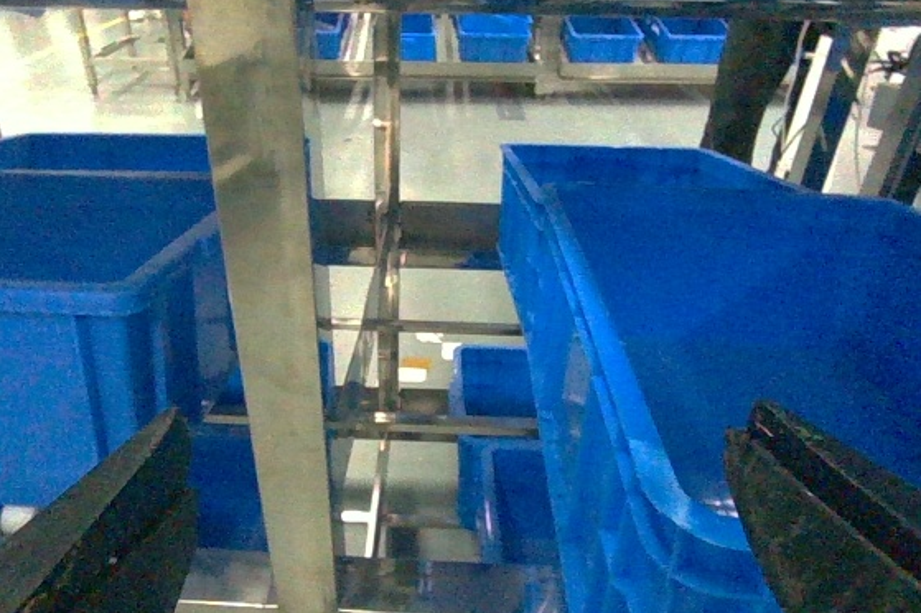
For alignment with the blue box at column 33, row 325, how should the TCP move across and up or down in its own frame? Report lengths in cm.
23.8 cm left; 16.8 cm down
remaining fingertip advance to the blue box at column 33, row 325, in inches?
10.2 in
